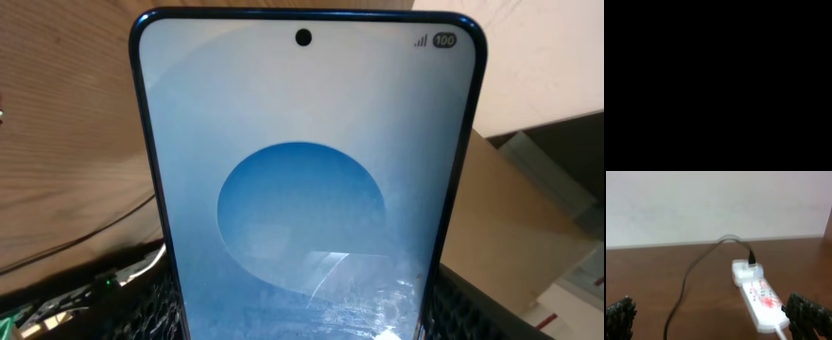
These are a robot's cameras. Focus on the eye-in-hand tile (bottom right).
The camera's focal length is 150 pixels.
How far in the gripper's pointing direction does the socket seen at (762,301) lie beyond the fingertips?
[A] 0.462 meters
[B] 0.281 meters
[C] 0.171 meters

[C]

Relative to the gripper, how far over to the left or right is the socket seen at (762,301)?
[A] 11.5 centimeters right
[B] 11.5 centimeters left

[A]

